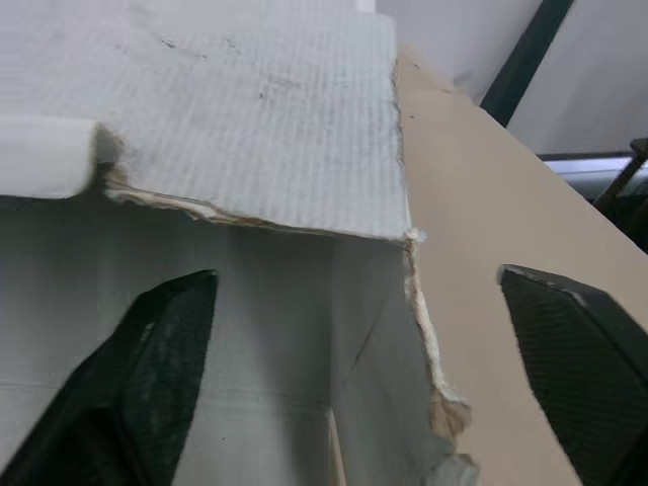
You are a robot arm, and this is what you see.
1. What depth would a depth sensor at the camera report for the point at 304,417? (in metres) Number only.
0.135
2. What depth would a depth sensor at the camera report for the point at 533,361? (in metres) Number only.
0.086
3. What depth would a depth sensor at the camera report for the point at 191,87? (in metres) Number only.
0.094
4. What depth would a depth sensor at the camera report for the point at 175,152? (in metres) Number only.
0.081
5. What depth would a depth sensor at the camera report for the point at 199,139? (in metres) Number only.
0.084
